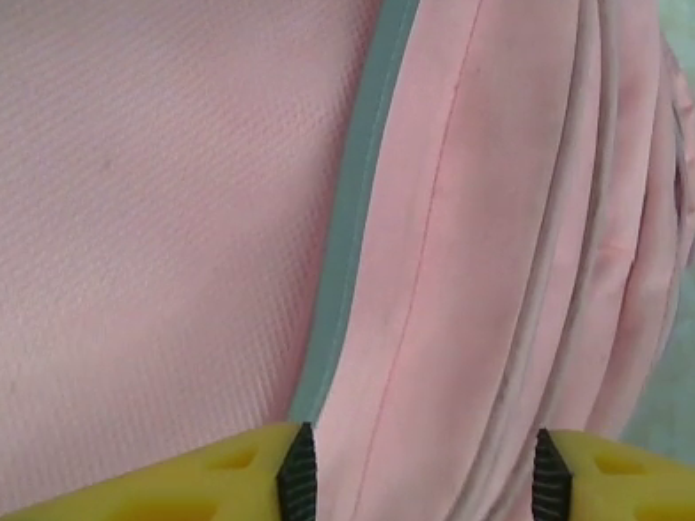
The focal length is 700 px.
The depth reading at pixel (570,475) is 77 millimeters.
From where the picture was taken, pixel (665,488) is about 72 millimeters away.
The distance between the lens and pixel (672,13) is 316 millimeters.
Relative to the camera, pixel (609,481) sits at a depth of 74 millimeters.
